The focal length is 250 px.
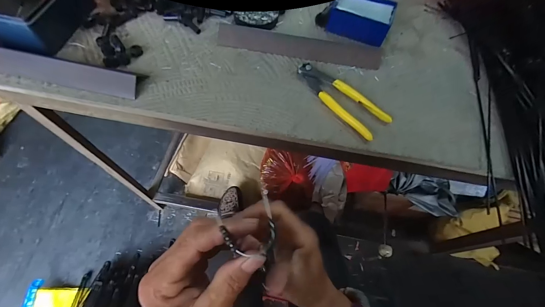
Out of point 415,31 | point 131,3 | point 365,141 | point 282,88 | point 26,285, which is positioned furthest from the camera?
point 26,285

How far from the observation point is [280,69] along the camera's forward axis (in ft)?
1.398

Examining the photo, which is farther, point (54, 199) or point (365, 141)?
point (54, 199)

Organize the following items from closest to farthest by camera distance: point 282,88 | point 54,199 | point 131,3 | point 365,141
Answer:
point 365,141 → point 282,88 → point 131,3 → point 54,199

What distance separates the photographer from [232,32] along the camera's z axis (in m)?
0.443

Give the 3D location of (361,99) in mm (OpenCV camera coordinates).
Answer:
(139, -85, 390)

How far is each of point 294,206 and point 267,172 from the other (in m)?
0.187

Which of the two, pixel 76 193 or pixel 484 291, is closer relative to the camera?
pixel 484 291

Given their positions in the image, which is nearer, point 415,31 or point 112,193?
point 415,31

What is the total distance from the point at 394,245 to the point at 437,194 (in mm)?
308

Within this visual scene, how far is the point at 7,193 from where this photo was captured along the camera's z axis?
110.9 centimetres

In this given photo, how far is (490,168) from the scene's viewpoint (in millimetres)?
359

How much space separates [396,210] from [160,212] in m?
1.041

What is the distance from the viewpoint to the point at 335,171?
117.0 cm

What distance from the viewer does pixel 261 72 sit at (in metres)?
0.418

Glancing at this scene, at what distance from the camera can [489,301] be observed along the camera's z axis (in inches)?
38.03

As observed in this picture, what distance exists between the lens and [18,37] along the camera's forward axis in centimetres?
37.9

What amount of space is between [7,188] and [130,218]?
0.584 meters

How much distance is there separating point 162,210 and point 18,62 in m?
0.820

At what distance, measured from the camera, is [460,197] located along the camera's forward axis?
3.073 ft

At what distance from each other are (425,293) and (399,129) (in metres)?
1.004

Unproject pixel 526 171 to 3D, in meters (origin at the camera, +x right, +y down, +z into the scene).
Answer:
(0.359, 0.025, 0.352)

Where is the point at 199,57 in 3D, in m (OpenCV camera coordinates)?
(-0.125, -0.163, 0.425)
